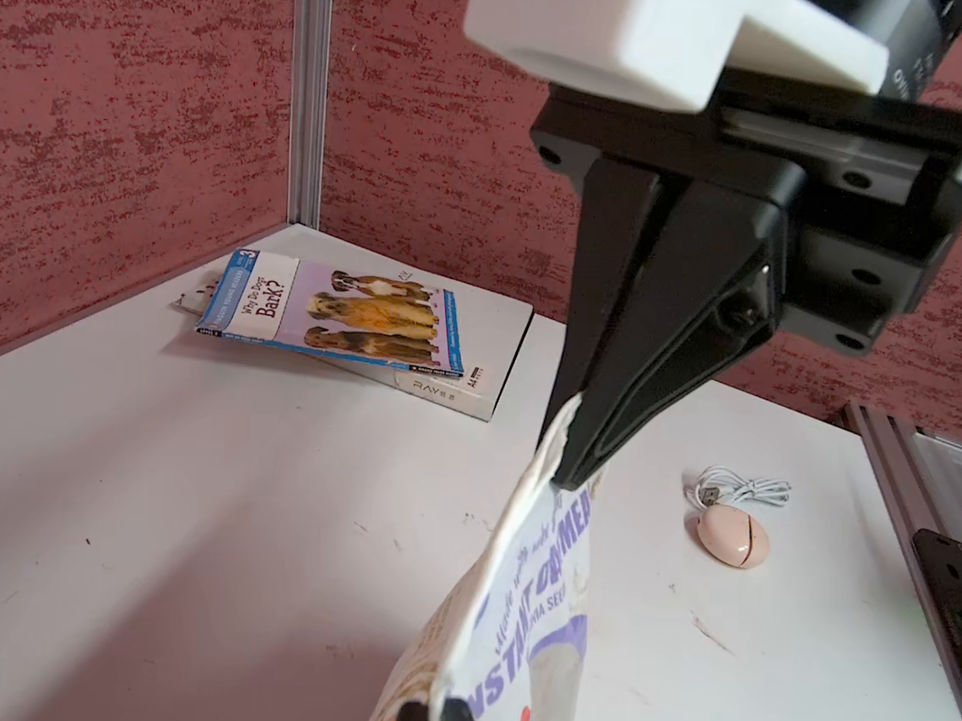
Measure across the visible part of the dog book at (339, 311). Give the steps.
Physical size ≈ 22.8 cm
Edges: (216, 288), (458, 335)
Size in pixels = sqrt((458 - 216)^2 + (335 - 288)^2) = 247 px
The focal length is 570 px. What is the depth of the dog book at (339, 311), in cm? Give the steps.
Depth = focal length * physical size / size in pixels = 570 * 22.8 / 247 = 52.6 cm
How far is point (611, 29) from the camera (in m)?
0.081
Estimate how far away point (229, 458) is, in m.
0.407
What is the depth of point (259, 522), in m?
0.368
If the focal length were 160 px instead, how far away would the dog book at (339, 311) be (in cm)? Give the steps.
Depth = focal length * physical size / size in pixels = 160 * 22.8 / 247 = 14.8 cm
